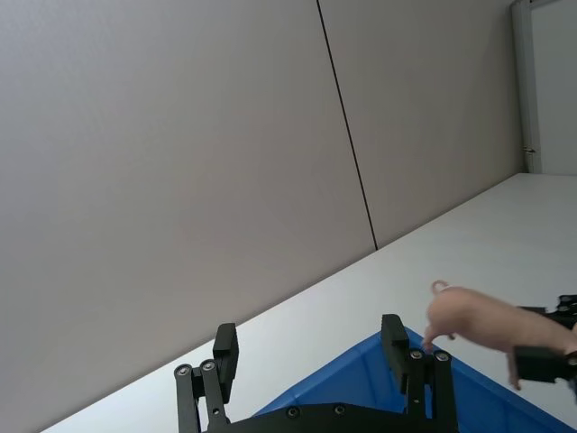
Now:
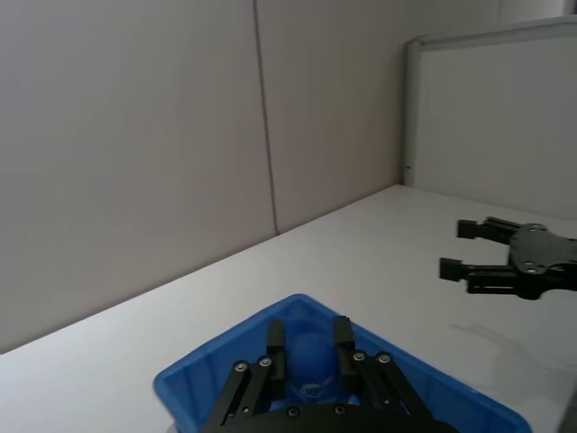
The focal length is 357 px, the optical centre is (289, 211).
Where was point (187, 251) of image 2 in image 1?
[283, 275]
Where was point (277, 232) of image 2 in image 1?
[376, 246]
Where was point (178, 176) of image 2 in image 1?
[265, 202]
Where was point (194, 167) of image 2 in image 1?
[279, 191]
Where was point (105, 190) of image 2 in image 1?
[198, 226]
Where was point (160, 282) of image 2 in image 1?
[260, 309]
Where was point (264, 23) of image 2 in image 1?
[332, 29]
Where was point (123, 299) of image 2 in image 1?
hidden
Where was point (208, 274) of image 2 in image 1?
[307, 298]
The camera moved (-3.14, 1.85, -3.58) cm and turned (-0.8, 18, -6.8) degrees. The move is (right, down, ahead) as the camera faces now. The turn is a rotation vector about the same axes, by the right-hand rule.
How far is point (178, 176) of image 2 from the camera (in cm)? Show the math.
In image 1: (265, 202)
Lens distortion: small
Without the rotation = (265, 202) rotated by (0.8, -18, 6.8) degrees = (148, 186)
Disparity in x = 148 − 178 = -30 px
Pixels from centre = 148 − 289 = -141 px
Depth = (focal length × move right − pixels from centre × move ahead) / disparity = (357 × (-3.14) − (-141) × (-3.58)) / (-30) = (-1120.98 − 504.78) / (-30) = -1625.76 / (-30) = 54.2 cm
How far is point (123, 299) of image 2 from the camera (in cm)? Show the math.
In image 1: hidden, so can't triangulate
Depth by eye ≈ 52.4 cm
